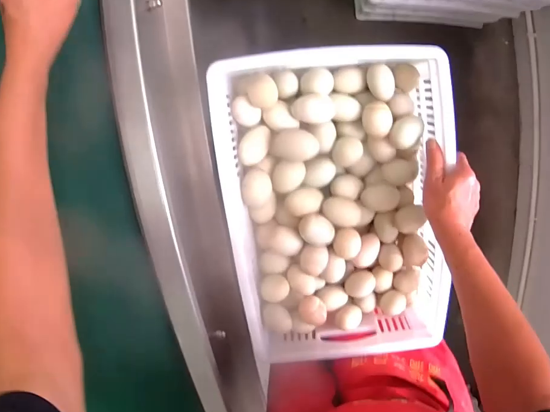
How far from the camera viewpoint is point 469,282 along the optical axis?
399mm

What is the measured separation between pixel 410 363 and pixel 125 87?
58.6 cm

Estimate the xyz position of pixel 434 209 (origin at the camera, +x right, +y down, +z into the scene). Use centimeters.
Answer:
(21.0, 0.0, 45.8)

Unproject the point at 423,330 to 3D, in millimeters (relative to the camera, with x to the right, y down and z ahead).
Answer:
(255, 208, 572)

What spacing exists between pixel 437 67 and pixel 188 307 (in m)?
0.457

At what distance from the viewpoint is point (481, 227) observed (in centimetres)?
138.1

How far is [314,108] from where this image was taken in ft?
1.671

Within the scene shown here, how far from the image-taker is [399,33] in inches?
43.64

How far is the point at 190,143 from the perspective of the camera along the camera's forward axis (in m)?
0.599

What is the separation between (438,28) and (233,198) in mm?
1048

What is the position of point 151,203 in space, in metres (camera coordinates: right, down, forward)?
(-0.139, -0.006, 0.403)

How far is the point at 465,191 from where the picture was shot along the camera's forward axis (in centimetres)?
45.0

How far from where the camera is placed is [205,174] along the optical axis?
1.984 feet

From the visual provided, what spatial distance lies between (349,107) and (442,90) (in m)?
0.133

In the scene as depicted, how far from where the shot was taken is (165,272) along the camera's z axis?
0.432m

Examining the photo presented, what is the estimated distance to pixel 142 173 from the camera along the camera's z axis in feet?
1.297
